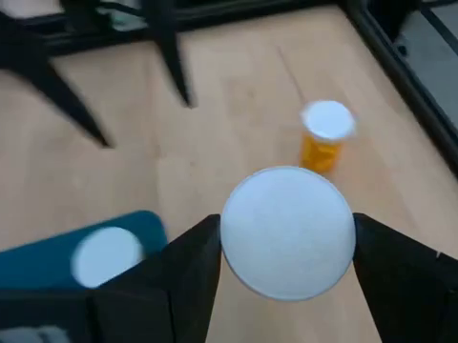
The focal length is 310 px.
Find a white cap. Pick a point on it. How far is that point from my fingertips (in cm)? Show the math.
Where the fingertips would meet: at (284, 225), depth ≈ 10.9 cm
White cap: at (287, 223), depth ≈ 10.0 cm
Forward = object depth - fingertip depth = 10.0 - 10.9 = -0.9 cm
Right of the fingertips ≈ 0.0 cm
Down from the fingertips ≈ -0.2 cm
Distance = √(forward² + right² + down²) = √((-0.9)² + 0.0² + (-0.2)²) = 0.9 cm
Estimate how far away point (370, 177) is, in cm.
32.1
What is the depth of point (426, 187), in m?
0.314
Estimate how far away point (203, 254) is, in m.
0.080
